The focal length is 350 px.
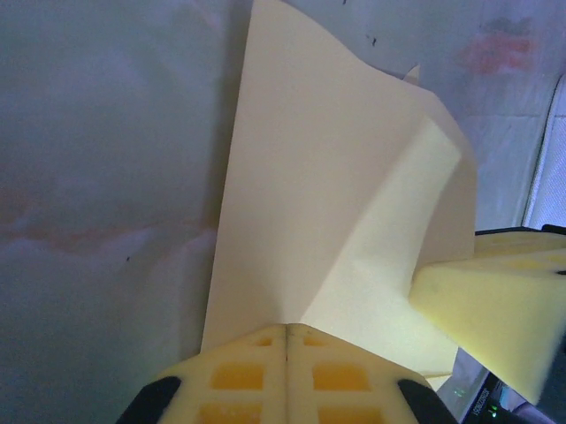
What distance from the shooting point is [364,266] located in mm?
111

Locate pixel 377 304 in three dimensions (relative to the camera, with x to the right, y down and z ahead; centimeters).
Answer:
(3.2, 3.2, 11.9)

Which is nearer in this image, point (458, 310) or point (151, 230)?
point (151, 230)

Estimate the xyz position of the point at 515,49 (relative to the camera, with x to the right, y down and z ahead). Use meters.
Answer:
(0.134, -0.094, 0.199)

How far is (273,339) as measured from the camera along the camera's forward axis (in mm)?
81

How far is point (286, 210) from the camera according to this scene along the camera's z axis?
3.36 inches

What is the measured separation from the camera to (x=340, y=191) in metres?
0.098

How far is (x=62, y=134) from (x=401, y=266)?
0.109m

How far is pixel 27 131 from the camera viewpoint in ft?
0.151

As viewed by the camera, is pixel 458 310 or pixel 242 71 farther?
pixel 458 310

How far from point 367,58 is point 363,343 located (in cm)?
9.1

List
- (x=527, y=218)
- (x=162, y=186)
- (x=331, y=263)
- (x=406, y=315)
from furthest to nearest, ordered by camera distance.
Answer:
1. (x=527, y=218)
2. (x=406, y=315)
3. (x=331, y=263)
4. (x=162, y=186)

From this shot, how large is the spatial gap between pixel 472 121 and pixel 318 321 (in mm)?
135

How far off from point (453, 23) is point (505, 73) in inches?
3.51

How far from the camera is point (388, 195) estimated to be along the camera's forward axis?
11.3cm

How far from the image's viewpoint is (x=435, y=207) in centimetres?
13.2

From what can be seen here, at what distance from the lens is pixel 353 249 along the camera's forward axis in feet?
0.349

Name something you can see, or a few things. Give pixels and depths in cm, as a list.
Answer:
- sheet (309, 203): 9.0 cm
